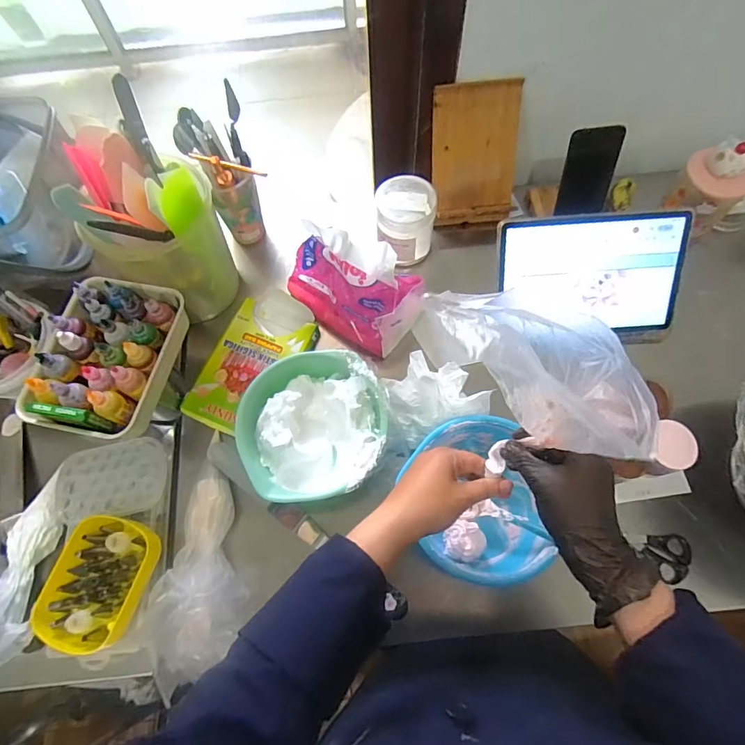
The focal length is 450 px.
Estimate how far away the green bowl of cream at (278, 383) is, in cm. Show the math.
Edges: (234, 426), (387, 426)
True size ≈ 20.0 cm
Size in the image = 387 − 234 = 153 px
Distance from the camera = focal length × true size / size in the image = 450 × 20.0 / 153 = 58.8 cm
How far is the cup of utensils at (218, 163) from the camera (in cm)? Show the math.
Edges: (188, 107), (245, 246)
True size ≈ 21.6 cm
Size in the image = √((245 − 188)² + (246 − 107)²) = 150 px
Distance from the camera = focal length × true size / size in the image = 450 × 21.6 / 150 = 64.8 cm
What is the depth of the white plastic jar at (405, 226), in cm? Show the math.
Edges: (405, 174), (405, 267)
True size ≈ 14.0 cm
Size in the image = 267 − 174 = 93 px
Distance from the camera = focal length × true size / size in the image = 450 × 14.0 / 93 = 67.7 cm
